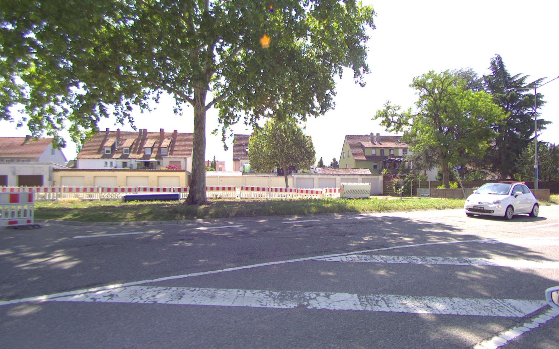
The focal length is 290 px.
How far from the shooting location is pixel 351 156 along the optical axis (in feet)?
192

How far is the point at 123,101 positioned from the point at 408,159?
1790 inches

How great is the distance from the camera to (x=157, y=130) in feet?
188

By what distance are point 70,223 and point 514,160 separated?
48519 mm

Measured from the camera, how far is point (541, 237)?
24.8 feet

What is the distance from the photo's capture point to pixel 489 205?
1198 centimetres

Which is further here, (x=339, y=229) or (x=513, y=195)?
(x=513, y=195)

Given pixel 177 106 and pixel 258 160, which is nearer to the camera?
pixel 177 106

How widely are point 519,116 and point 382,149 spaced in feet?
76.5

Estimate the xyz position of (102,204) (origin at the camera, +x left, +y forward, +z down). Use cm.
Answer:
(864, 1384, 131)

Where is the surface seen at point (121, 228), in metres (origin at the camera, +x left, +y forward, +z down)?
(4.52, 8.10, 1.40)

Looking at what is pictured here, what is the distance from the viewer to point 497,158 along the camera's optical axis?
43836 mm

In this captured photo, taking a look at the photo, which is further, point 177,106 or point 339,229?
point 177,106

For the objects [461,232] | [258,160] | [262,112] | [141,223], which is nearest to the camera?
[461,232]

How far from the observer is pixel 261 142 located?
2770 cm

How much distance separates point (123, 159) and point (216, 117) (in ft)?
140

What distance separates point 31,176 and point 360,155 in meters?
50.8

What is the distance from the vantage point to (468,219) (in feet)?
35.3

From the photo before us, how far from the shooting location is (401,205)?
14.5 metres

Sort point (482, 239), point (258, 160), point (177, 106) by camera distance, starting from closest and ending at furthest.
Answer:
point (482, 239)
point (177, 106)
point (258, 160)

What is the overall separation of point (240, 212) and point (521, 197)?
1196 centimetres

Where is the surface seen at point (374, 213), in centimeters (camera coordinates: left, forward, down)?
(-397, 1226, 153)

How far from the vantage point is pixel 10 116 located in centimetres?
1239
